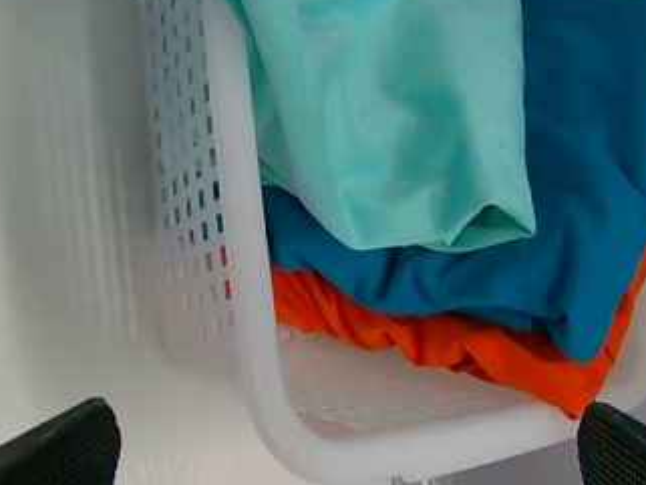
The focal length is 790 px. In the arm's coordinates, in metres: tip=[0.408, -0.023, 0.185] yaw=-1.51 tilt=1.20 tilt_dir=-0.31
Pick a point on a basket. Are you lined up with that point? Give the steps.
Basket: at (347, 415)
Going straight down, the gripper lands at: (22, 439)
Offset right in the picture ≈ 0.082 m
Offset up in the picture ≈ 0.009 m
Picture right, in the arm's axes = (cos(yaw), sin(yaw)) = (cos(-1.51), sin(-1.51)) = (0.061, -0.998)
Picture up, in the arm's axes = (-sin(yaw), cos(yaw)) = (0.998, 0.061)
Move = offset right * picture right + offset up * picture up = 0.082 * (0.061, -0.998) + 0.009 * (0.998, 0.061) = (0.014, -0.081) m
Goal = tip + move = (0.408, -0.023) + (0.014, -0.081) = (0.422, -0.104) m
Length of the move = sqrt(0.014^2 + (-0.081)^2) = 0.082 m
Lined up (within 0.02 m)? 0.082 >= 0.02, so no
